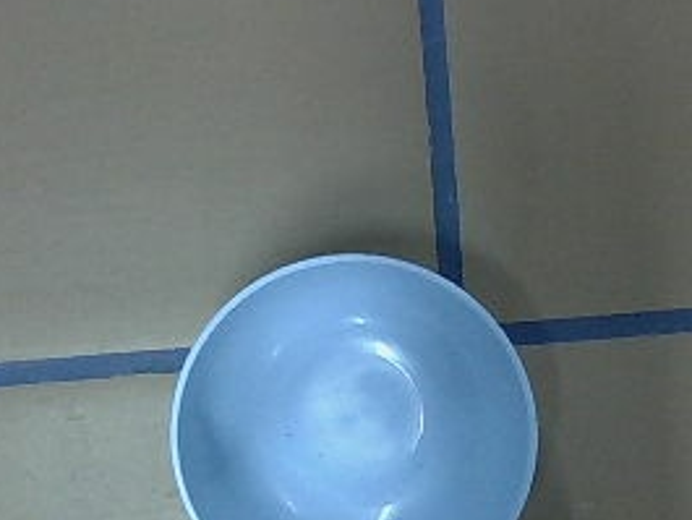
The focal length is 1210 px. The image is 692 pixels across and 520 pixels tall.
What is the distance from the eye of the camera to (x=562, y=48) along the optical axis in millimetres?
493

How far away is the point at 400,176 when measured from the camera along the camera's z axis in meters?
0.496

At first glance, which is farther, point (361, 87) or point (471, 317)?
point (361, 87)

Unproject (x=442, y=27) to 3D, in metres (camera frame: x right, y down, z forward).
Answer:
(0.039, -0.093, 0.494)

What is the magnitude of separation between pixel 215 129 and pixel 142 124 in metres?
0.030

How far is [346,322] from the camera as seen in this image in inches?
19.10

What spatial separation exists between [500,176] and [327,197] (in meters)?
0.071

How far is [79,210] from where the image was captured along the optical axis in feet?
1.633

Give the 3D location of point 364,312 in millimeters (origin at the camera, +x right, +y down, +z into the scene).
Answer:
(7, 21, 479)

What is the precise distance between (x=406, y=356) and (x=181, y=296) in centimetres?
9.5

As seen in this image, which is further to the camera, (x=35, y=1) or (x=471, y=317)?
(x=35, y=1)

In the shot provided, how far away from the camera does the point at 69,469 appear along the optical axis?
49.9 cm

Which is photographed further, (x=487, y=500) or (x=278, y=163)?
(x=278, y=163)

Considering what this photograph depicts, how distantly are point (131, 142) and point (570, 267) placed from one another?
18.6 cm

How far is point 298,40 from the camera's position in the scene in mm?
495

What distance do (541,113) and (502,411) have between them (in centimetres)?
12.3

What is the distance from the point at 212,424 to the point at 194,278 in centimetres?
6.5

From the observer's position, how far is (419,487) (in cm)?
48.7

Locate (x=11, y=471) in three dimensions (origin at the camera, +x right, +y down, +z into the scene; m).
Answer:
(-0.138, 0.088, 0.499)

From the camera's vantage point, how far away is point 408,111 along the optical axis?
495 mm

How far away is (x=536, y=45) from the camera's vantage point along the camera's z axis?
1.619 feet
